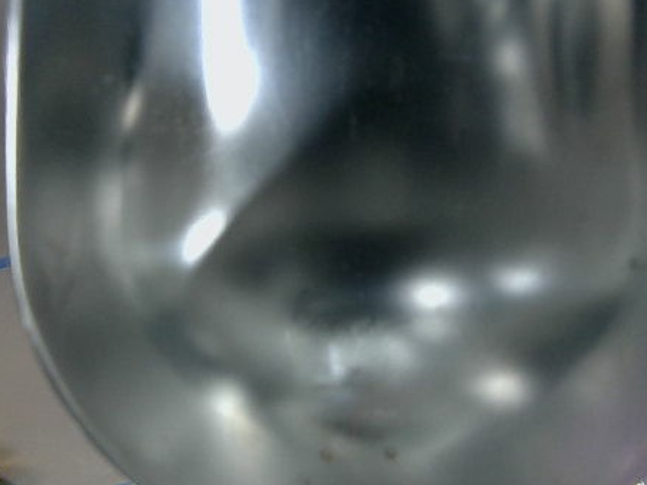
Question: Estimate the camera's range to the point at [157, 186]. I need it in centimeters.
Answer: 15.8 centimeters

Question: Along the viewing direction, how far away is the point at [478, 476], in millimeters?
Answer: 144 millimeters

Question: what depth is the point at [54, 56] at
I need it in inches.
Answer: 5.8 inches

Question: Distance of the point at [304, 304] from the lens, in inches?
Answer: 6.4 inches

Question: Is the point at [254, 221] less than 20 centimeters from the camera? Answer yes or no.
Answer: yes

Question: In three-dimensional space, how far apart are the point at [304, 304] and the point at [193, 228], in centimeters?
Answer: 3.2 centimeters

